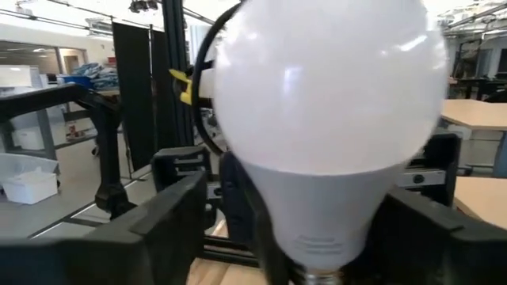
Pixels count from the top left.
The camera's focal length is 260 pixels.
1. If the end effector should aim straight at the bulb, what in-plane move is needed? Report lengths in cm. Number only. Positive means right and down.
(+0.6, -5.1)
